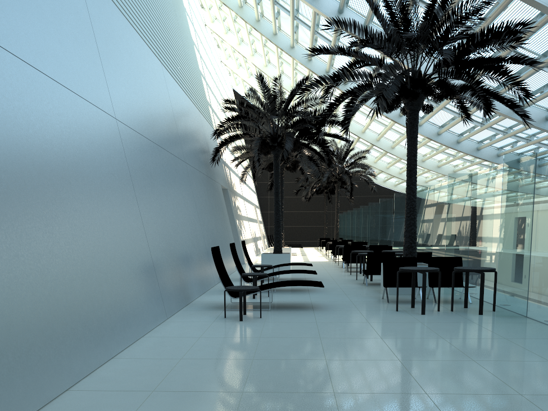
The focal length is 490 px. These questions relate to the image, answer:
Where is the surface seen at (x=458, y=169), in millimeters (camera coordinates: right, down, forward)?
(10286, -1929, 28115)

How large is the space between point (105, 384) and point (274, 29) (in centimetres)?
2081

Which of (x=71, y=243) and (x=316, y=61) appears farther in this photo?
(x=316, y=61)

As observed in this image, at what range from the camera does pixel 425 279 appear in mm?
8244

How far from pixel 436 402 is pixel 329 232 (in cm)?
3797

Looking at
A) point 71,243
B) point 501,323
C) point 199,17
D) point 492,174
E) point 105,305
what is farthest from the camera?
point 199,17

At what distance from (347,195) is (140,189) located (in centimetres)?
3447

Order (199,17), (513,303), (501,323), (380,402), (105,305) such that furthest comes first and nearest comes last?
(199,17) > (513,303) > (501,323) > (105,305) > (380,402)

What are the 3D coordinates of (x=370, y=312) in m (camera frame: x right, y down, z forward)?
(1.69, 1.87, 8.44)

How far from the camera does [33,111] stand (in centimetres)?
529

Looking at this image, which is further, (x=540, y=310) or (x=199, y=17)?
(x=199, y=17)

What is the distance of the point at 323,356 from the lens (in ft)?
17.9

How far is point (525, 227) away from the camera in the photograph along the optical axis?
26.3ft

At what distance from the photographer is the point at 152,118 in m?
10.6

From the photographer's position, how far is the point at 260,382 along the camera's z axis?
14.8ft

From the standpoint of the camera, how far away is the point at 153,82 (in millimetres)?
11616

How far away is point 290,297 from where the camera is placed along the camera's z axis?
10520mm

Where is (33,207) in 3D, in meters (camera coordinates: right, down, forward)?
(-2.27, 0.02, 4.69)

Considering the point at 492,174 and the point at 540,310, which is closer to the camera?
the point at 540,310

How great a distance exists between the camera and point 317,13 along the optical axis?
18978mm

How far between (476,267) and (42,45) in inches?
293

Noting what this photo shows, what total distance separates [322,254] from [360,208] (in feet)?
17.0

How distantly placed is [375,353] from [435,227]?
27.9 feet
